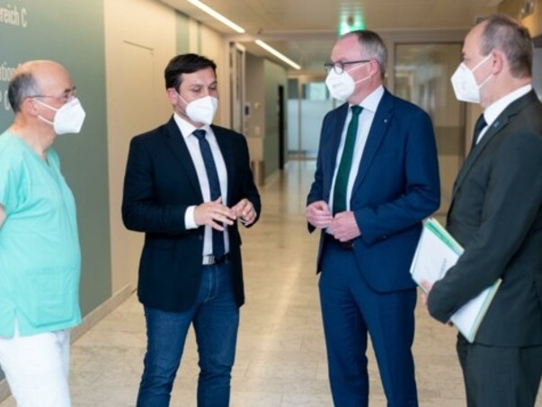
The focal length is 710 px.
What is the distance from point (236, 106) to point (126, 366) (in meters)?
7.70

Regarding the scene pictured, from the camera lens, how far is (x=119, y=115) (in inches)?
242

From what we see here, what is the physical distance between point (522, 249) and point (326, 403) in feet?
6.83

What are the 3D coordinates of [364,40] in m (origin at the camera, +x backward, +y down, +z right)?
(-2.86, -0.65, 0.38)

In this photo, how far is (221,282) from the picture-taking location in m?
2.91

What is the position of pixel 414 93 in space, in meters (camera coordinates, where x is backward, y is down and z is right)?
(-10.77, -1.67, 2.18)

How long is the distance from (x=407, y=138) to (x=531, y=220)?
2.76 ft

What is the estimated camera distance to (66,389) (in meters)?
2.41

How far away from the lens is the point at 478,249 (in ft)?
6.64

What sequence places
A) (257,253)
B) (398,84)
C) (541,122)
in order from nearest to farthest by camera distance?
(541,122) < (257,253) < (398,84)

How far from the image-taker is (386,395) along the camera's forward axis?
2.86 metres

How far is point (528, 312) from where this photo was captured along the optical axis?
209cm

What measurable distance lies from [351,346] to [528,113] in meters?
1.29

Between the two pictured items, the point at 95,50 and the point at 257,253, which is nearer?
the point at 95,50

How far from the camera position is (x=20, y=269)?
2.28m

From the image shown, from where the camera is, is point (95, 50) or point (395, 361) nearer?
point (395, 361)

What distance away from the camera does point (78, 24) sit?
5.18m

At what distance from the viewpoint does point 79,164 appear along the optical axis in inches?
203

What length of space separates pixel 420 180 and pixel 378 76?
0.47 metres

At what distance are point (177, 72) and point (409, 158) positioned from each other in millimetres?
979

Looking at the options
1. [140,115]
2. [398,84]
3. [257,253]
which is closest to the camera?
[140,115]

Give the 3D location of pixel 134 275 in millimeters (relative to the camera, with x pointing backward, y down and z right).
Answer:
(-6552, 665, -1254)

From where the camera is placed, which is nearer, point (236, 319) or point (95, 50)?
point (236, 319)
